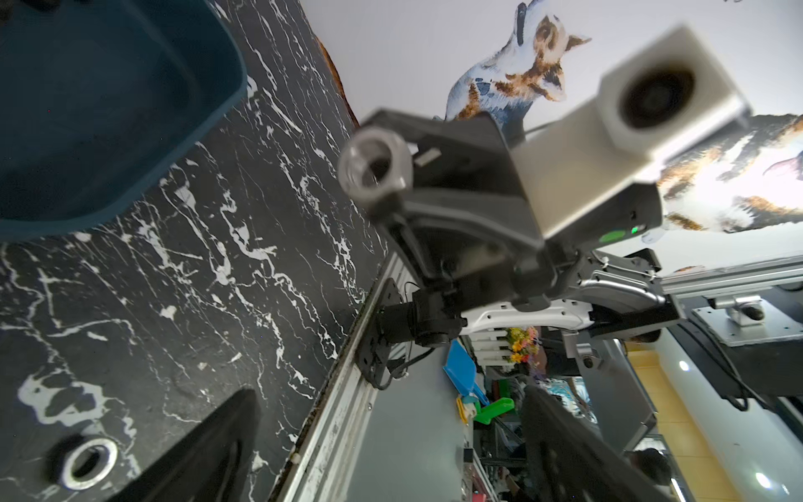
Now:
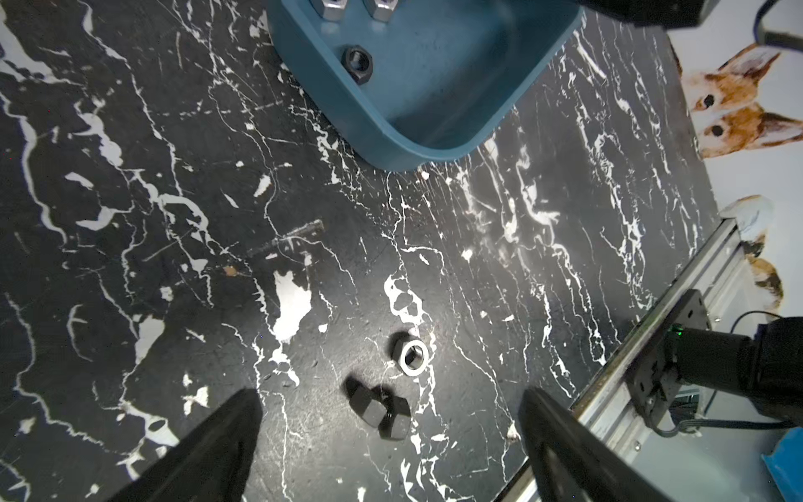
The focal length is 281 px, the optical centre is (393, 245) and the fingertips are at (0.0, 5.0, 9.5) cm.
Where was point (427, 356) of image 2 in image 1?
[117, 450]
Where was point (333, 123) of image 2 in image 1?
out of view
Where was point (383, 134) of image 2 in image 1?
out of view
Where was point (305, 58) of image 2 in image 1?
out of view
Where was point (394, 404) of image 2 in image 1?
out of view
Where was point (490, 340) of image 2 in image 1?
[215, 388]
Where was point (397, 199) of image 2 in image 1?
[31, 274]
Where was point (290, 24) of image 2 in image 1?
out of view
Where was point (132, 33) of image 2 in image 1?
out of view
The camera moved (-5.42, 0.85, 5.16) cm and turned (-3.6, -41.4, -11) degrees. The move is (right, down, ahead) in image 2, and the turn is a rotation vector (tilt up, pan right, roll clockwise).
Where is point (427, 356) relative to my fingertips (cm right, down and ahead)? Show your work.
Same point in image 1: (117, 450)
Lens distortion: small
Corrected for the turn = (117, 450) rotated by (3.6, 41.4, 11) degrees = (361, 346)
Shift in x = 361 − 427 = -66 px
Pixels from centre = 361 − 393 = -32 px
Depth = (focal length × move right − pixels from centre × move ahead) / shift = (281 × (-5.42) − (-32) × 5.16) / (-66) = (-1523.02 − (-165.12)) / (-66) = -1357.9 / (-66) = 20.6 cm
Right of the camera ≈ 2.5 cm
Down from the camera ≈ 7.6 cm
Offset = (right, down, depth) − fingertips = (2.5, 7.6, 20.6) − (0.0, 5.0, 9.5) = (2.5, 2.6, 11.1) cm
Would closing now pinch that exact spot? no
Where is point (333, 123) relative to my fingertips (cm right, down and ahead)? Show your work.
Same point in image 1: out of view, so can't triangulate
Depth ≈ 19.0 cm
Right of the camera ≈ -4.0 cm
Down from the camera ≈ -7.7 cm
Offset = (right, down, depth) − fingertips = (-4.0, -7.7, 19.0) − (0.0, 5.0, 9.5) = (-4.0, -12.7, 9.5) cm
Would closing now pinch that exact spot? no
